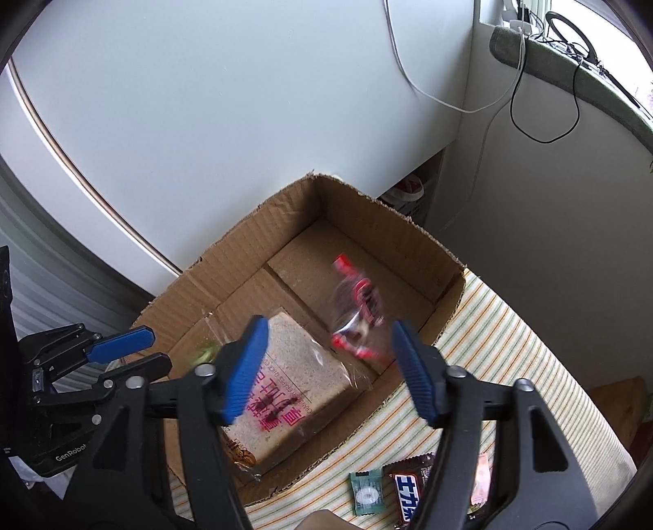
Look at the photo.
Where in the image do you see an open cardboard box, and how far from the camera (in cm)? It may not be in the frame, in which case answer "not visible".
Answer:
x=392, y=228, 19.8 cm
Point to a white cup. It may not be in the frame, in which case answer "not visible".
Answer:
not visible
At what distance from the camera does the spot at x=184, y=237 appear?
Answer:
22.9 cm
